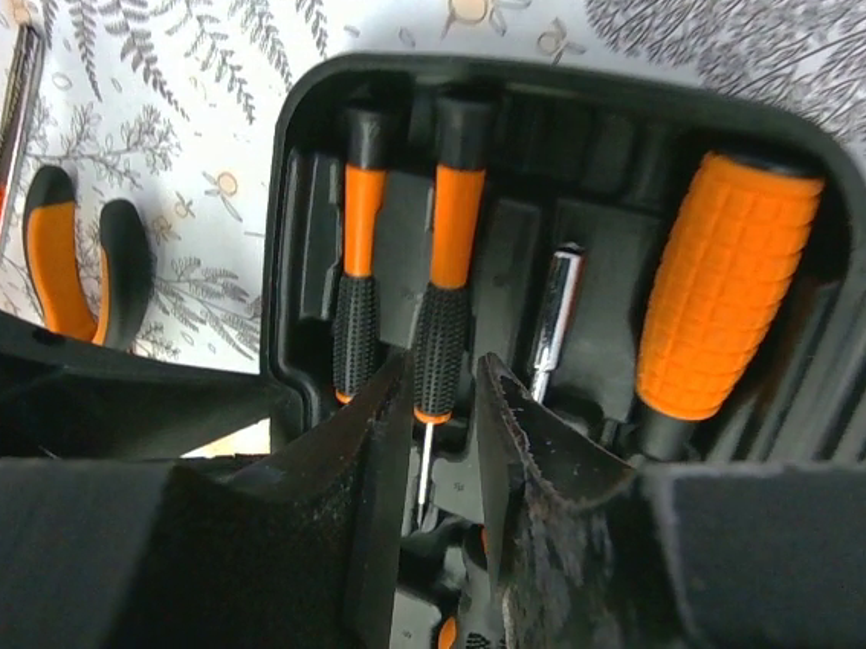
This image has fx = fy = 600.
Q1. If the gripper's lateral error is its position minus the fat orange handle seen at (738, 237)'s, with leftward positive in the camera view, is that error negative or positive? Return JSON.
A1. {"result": "positive"}

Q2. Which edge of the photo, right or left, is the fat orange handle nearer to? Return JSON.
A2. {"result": "right"}

